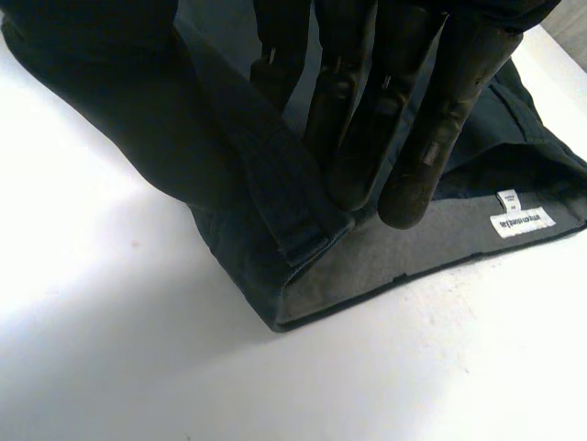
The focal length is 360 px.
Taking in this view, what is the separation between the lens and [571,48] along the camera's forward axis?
1.917 ft

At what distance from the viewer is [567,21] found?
1.911ft

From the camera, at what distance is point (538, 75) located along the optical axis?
505 mm

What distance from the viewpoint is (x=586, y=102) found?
51.2 centimetres
